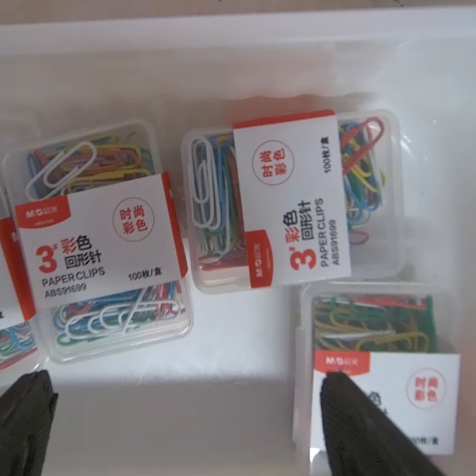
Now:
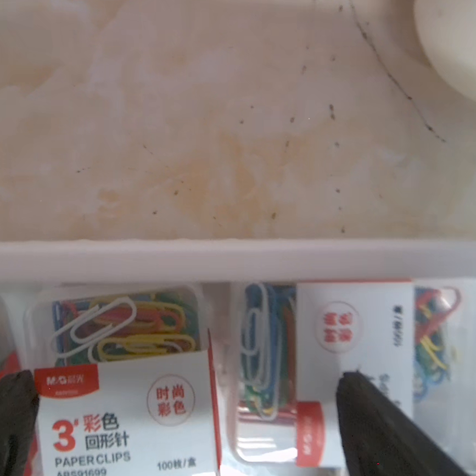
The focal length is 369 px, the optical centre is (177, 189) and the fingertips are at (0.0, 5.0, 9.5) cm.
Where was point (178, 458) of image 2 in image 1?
[146, 269]
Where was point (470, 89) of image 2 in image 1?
out of view
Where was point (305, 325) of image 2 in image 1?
[245, 165]
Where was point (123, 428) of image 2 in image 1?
[95, 247]
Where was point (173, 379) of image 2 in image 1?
[133, 201]
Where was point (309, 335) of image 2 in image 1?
[249, 173]
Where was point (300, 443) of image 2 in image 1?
[252, 268]
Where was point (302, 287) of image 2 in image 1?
[239, 132]
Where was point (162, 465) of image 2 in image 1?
[133, 276]
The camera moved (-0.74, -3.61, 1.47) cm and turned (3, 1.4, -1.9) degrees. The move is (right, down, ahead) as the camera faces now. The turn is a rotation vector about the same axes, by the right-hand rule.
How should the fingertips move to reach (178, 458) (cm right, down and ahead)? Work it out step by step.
Same point in image 1: (146, 269)
Lens distortion: small
Without the rotation = (146, 269) rotated by (-3, -1.4, 1.9) degrees = (133, 288)
Parallax in y = 288 - 458 = -170 px
Pixels from centre = 288 - 189 = 99 px
Depth = (focal length * move down - pixels from centre * move ahead) / parallax = (369 * (-3.61) - 99 * 1.47) / (-170) = (-1332.09 - 145.53) / (-170) = -1477.62 / (-170) = 8.7 cm
Right of the camera ~ 0.0 cm
Down from the camera ~ 6.0 cm
From the fingertips = (right, down, depth) - fingertips = (0.0, 6.0, 8.7) - (0.0, 5.0, 9.5) = (0.0, 1.0, -0.8) cm
Is that point where the fingertips would close? yes
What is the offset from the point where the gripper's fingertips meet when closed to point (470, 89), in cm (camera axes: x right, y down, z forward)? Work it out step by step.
Same point in image 1: out of view, so can't triangulate
Depth ~ 11.2 cm
Right of the camera ~ 8.9 cm
Down from the camera ~ -2.8 cm
From the fingertips = (right, down, depth) - fingertips = (8.9, -2.8, 11.2) - (0.0, 5.0, 9.5) = (8.9, -7.8, 1.7) cm
Is that point where the fingertips would close? no
